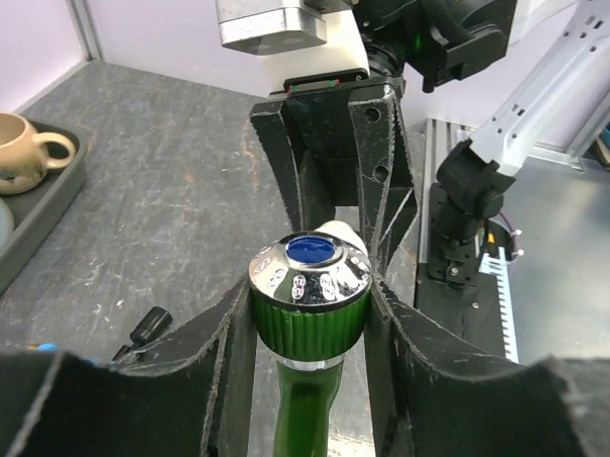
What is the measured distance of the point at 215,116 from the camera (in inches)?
29.25

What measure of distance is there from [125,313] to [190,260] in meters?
0.102

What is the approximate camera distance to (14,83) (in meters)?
0.714

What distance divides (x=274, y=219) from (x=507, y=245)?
0.357 m

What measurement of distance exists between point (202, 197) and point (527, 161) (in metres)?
0.603

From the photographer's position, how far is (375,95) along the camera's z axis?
194 mm

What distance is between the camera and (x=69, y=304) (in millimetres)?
471

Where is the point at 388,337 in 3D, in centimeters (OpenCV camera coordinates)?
(1.9, 2.4, 8.6)

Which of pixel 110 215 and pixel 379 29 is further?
pixel 110 215

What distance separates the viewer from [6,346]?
0.433 m

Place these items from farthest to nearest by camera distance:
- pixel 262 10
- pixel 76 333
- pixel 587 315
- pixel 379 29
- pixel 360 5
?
pixel 587 315 > pixel 76 333 > pixel 379 29 > pixel 360 5 > pixel 262 10

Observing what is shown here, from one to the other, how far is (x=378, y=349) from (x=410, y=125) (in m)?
0.817

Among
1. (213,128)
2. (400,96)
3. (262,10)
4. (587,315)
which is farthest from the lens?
(213,128)

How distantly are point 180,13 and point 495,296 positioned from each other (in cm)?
74.4

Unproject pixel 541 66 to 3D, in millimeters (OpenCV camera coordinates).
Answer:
(267, -183, 435)

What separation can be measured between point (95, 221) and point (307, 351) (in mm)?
529

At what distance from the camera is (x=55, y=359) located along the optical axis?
0.035 meters

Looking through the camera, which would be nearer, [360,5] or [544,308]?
[360,5]

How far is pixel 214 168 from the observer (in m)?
0.651

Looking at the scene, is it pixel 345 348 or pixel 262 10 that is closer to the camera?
pixel 345 348

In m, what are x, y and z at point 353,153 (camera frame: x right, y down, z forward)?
(0.030, -0.046, 0.241)

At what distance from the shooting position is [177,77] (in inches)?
33.87

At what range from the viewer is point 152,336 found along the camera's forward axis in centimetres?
43.0
